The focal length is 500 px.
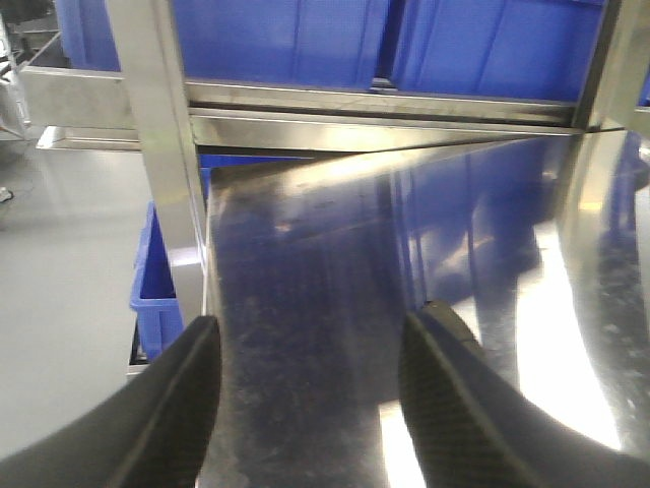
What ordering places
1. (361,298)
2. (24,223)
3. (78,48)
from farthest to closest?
1. (24,223)
2. (78,48)
3. (361,298)

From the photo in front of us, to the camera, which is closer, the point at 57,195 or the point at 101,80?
the point at 101,80

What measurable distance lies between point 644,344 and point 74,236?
177.6 cm

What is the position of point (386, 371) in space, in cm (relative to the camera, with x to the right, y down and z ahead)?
(5.6, 11.3, 38.2)

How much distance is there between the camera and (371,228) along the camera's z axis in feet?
1.787

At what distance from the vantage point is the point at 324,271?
482 millimetres

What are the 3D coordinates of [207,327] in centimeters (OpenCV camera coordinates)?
(-2.2, 2.2, 10.8)

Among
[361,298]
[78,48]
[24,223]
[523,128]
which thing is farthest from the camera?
[24,223]

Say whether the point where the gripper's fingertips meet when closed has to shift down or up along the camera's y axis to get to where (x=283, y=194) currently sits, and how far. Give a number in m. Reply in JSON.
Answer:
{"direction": "up", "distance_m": 0.064}

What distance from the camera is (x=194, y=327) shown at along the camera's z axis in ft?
0.361

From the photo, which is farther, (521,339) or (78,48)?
(78,48)

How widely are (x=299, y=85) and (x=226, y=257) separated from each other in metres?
0.313

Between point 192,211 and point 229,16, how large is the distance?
0.276 meters

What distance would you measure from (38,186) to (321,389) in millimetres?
2049

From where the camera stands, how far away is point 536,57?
0.772 m

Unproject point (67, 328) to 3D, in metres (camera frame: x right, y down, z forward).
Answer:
(-0.697, 0.302, 1.449)

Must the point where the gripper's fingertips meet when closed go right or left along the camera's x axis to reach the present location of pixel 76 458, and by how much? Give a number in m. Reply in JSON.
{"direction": "left", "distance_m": 0.029}

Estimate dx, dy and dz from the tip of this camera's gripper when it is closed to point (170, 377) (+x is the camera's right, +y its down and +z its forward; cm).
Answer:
(-2.4, -0.4, -3.5)

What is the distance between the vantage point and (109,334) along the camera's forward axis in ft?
4.628

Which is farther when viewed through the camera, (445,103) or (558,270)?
(445,103)

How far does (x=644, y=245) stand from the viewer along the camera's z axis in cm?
51.3

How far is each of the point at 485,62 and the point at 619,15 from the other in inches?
6.92

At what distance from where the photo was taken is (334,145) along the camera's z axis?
692mm

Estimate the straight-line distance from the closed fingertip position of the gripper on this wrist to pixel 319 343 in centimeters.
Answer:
29.3

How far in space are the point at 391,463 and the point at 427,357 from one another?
25.5 centimetres

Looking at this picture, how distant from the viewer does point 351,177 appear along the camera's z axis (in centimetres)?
64.2

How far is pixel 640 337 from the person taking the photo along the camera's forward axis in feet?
1.345
